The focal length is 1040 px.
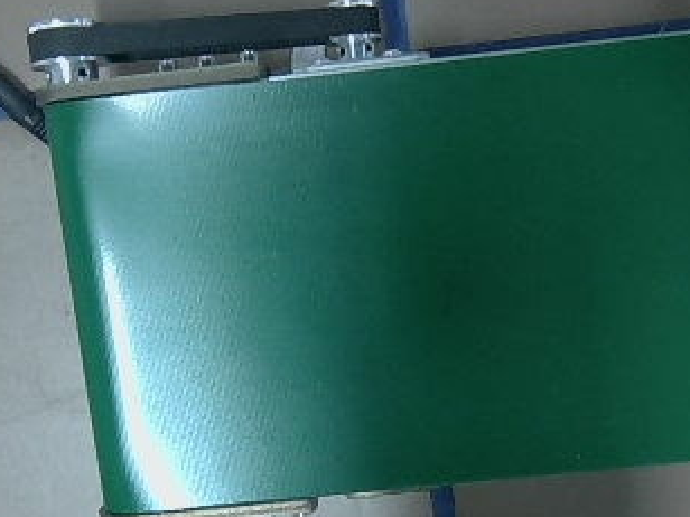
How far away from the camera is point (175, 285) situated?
1.198 feet

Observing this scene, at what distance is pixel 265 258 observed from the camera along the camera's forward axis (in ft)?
1.20

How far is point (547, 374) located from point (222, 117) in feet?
0.47

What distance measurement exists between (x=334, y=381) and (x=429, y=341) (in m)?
0.04

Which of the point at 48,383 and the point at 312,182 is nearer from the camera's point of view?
the point at 312,182

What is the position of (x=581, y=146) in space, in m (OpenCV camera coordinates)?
(0.081, -0.038, 0.363)

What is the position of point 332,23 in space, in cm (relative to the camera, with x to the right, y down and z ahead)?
(-0.5, -8.4, 38.5)

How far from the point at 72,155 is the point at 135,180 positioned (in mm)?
23

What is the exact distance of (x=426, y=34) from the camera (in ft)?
1.41

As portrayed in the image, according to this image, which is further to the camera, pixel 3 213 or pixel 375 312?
pixel 3 213

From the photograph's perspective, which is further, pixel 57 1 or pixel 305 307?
pixel 57 1

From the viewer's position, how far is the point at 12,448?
44.4cm

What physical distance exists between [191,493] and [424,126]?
6.06 inches

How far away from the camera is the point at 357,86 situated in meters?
0.36

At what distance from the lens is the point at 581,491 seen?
445mm

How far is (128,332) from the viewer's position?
0.37 metres

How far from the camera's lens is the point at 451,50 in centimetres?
43.0

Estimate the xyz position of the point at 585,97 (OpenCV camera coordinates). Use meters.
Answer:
(0.082, -0.054, 0.361)

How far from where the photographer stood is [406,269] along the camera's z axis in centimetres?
36.5

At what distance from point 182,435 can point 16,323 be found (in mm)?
114

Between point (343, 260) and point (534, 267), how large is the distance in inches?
2.62
